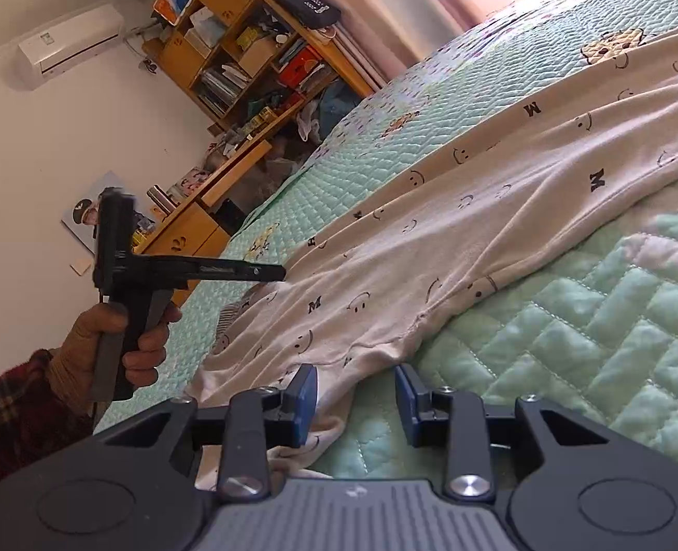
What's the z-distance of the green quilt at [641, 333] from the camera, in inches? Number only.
3.4
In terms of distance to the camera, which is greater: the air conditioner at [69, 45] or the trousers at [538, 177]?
air conditioner
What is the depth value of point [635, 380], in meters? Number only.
0.078
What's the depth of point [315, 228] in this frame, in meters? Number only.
0.447
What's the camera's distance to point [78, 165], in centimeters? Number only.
177.1
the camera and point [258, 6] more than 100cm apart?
Yep.
